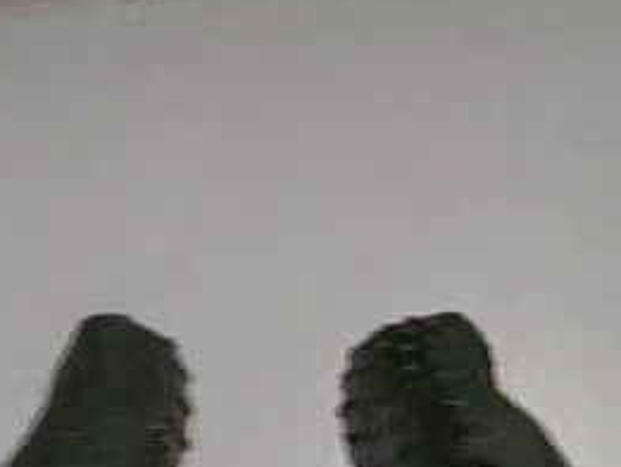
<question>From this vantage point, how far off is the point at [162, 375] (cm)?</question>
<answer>8.9</answer>
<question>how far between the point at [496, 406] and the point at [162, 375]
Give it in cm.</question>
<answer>3.0</answer>
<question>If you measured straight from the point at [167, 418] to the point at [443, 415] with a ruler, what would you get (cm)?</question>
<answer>2.4</answer>
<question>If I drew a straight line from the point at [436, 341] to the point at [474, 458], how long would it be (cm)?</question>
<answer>2.0</answer>
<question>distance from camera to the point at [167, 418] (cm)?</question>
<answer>8.4</answer>
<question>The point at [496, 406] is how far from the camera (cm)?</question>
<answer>8.2</answer>
